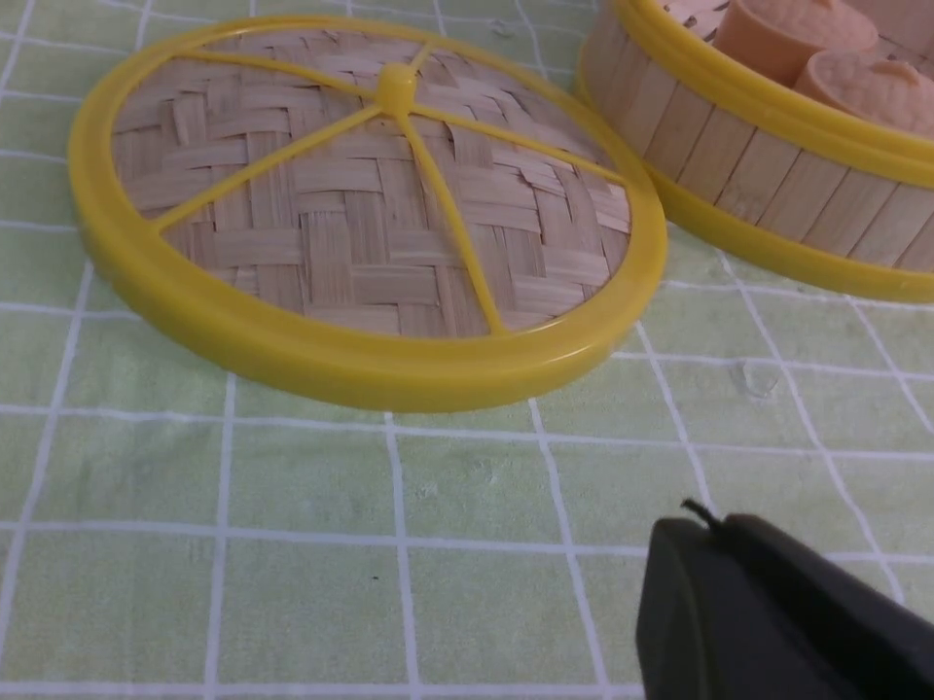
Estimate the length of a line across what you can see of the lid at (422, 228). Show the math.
Physical size ≈ 22.0 cm
Opposite edges: (73, 136), (653, 290)
Size in the image = √((653 - 73)² + (290 - 136)²) = 600 px
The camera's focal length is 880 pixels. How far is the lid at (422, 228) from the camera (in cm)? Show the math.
Distance from the camera = focal length × physical size / size in the image = 880 × 22.0 / 600 = 32.3 cm
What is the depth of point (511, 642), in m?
0.237
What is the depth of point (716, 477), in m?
0.291
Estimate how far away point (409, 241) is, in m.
0.304
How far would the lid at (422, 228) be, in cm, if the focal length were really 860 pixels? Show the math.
Distance from the camera = focal length × physical size / size in the image = 860 × 22.0 / 600 = 31.5 cm
